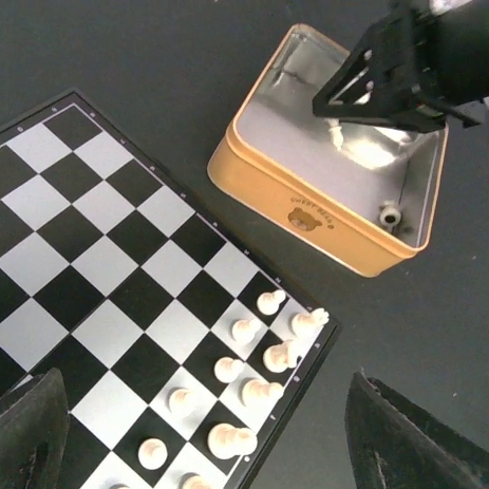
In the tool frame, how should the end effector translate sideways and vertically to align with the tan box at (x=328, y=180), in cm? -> Right: 11.2 cm, down: 3.3 cm
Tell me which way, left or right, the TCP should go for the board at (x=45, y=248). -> Left
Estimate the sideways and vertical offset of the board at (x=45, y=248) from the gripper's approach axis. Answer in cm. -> Left: 10.5 cm, down: 3.8 cm
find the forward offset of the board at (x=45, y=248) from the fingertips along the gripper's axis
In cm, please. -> About 16.7 cm
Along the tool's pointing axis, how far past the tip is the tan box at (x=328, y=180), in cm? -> About 31.4 cm
